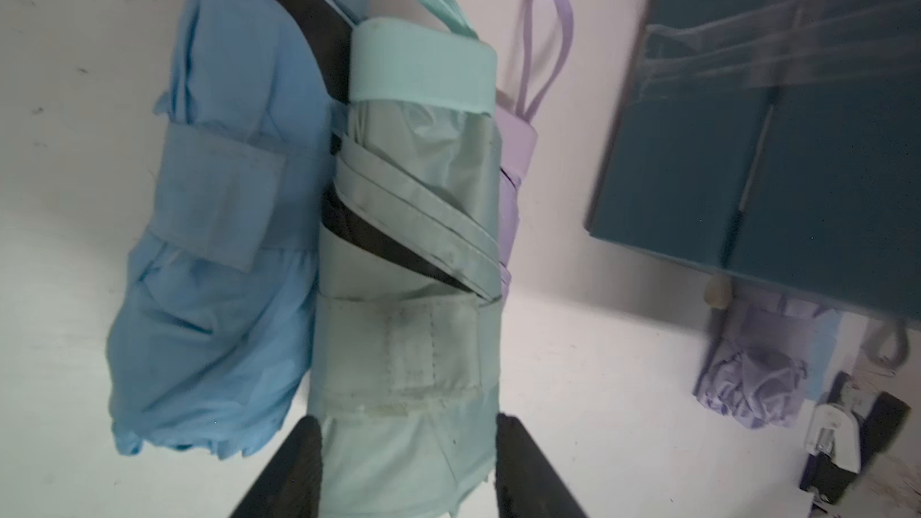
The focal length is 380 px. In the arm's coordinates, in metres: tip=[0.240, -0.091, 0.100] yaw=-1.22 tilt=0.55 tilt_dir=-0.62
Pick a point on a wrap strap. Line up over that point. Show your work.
Wrap strap: at (410, 349)
Going straight down, the gripper lands at: (378, 380)
Error right in the picture ≈ 0.009 m
Error up in the picture ≈ 0.008 m
Picture right, in the arm's axes = (cos(yaw), sin(yaw)) = (cos(-1.22), sin(-1.22)) = (0.344, -0.939)
Picture up, in the arm's axes = (-sin(yaw), cos(yaw)) = (0.939, 0.344)
Move = error right × picture right + error up × picture up = 0.009 × (0.344, -0.939) + 0.008 × (0.939, 0.344) = (0.011, -0.006) m
New position = tip + move = (0.240, -0.091) + (0.011, -0.006) = (0.251, -0.097) m
Distance to move = √(0.011² + (-0.006)²) = 0.013 m
Lined up before the move (within 0.02 m)? 0.013 < 0.02, so yes
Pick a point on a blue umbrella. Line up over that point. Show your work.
Blue umbrella: at (226, 237)
Going straight down, the gripper lands at: (378, 380)
Error right in the picture ≈ -0.039 m
Error up in the picture ≈ 0.044 m
Picture right, in the arm's axes = (cos(yaw), sin(yaw)) = (cos(-1.22), sin(-1.22)) = (0.344, -0.939)
Picture up, in the arm's axes = (-sin(yaw), cos(yaw)) = (0.939, 0.344)
Move = error right × picture right + error up × picture up = -0.039 × (0.344, -0.939) + 0.044 × (0.939, 0.344) = (0.028, 0.052) m
New position = tip + move = (0.240, -0.091) + (0.028, 0.052) = (0.268, -0.039) m
Distance to move = √(0.028² + 0.052²) = 0.059 m
Lined up before the move (within 0.02 m)? 0.059 ≥ 0.02, so no
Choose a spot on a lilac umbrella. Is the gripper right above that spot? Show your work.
Lilac umbrella: at (513, 166)
Going straight down, the gripper lands at: (378, 380)
Error right in the picture ≈ 0.083 m
Error up in the picture ≈ 0.058 m
Picture right, in the arm's axes = (cos(yaw), sin(yaw)) = (cos(-1.22), sin(-1.22)) = (0.344, -0.939)
Picture up, in the arm's axes = (-sin(yaw), cos(yaw)) = (0.939, 0.344)
Move = error right × picture right + error up × picture up = 0.083 × (0.344, -0.939) + 0.058 × (0.939, 0.344) = (0.083, -0.058) m
New position = tip + move = (0.240, -0.091) + (0.083, -0.058) = (0.323, -0.149) m
Distance to move = √(0.083² + (-0.058)²) = 0.101 m
Lined up (within 0.02 m)? 0.101 ≥ 0.02, so no
